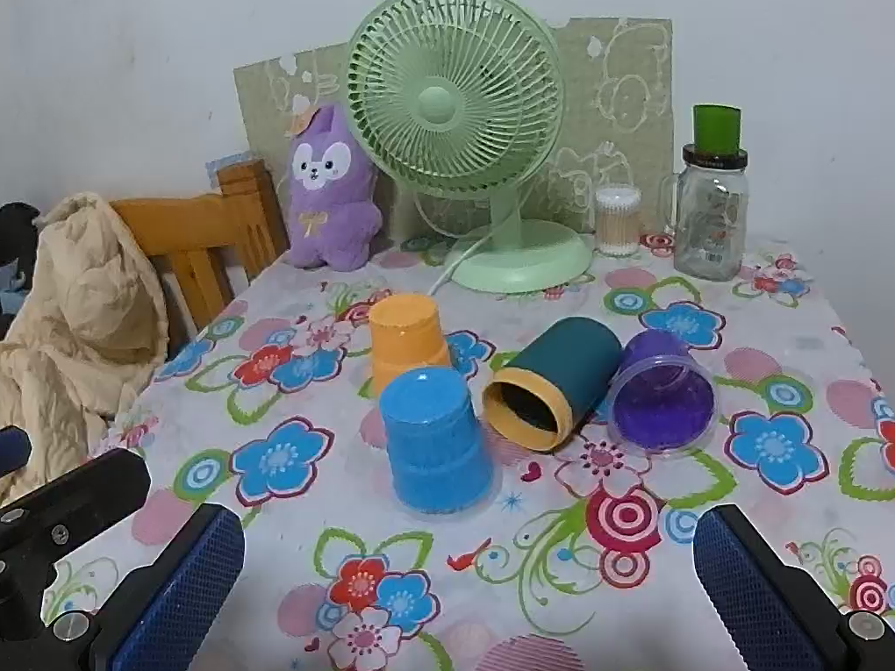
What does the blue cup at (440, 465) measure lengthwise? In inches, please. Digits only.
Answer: 4
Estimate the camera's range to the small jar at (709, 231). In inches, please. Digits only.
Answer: 21
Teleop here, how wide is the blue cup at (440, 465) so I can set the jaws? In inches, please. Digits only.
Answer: 2
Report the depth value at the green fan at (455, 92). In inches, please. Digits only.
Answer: 17
